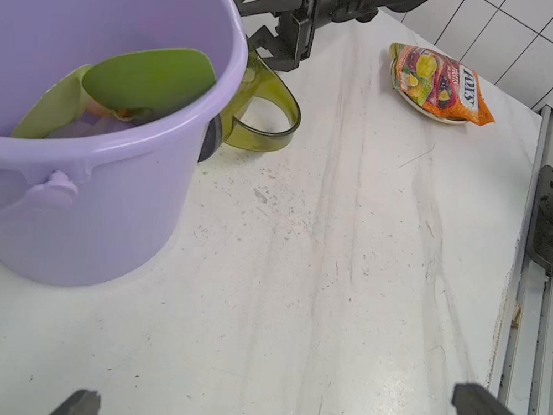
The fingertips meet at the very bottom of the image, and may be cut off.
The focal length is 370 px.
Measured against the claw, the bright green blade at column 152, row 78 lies left.
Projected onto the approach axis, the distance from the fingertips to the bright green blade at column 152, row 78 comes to 17.5 centimeters.
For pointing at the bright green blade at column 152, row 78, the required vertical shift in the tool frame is up.
